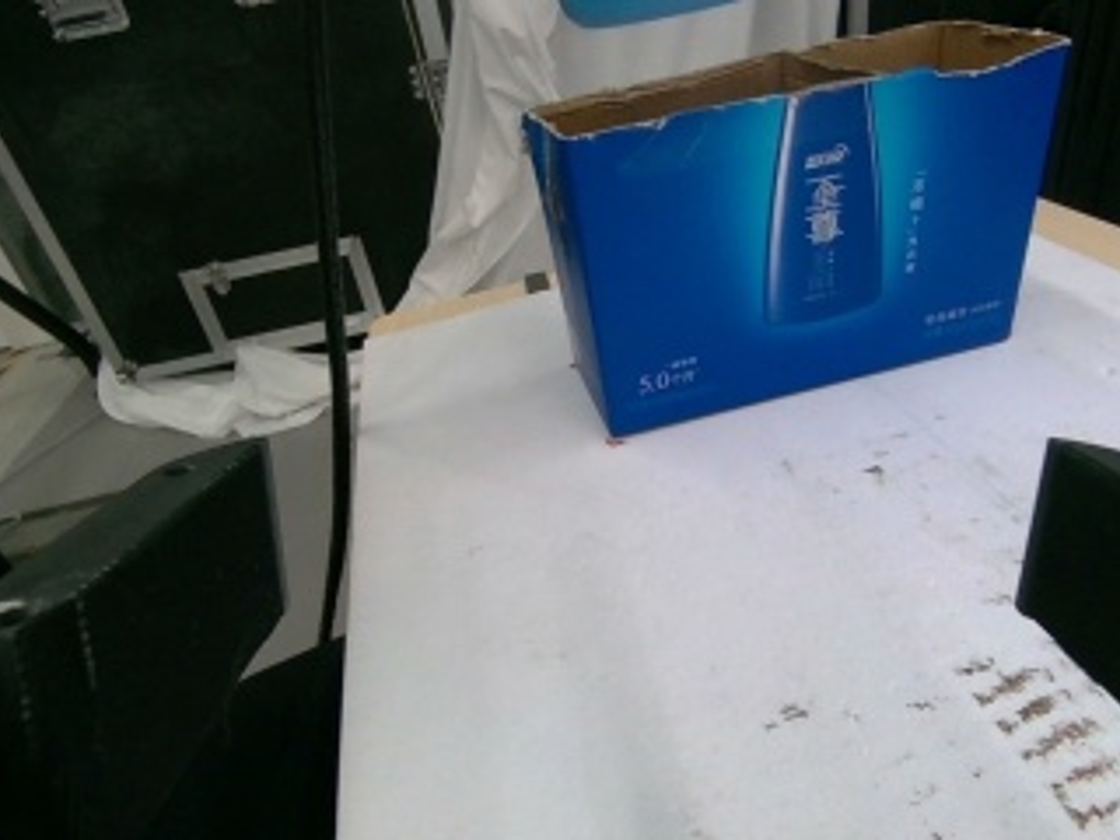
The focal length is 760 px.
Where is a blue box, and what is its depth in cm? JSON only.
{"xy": [789, 190], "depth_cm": 36.5}
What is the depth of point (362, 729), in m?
0.292
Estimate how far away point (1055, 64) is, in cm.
35.8
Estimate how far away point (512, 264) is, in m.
1.809
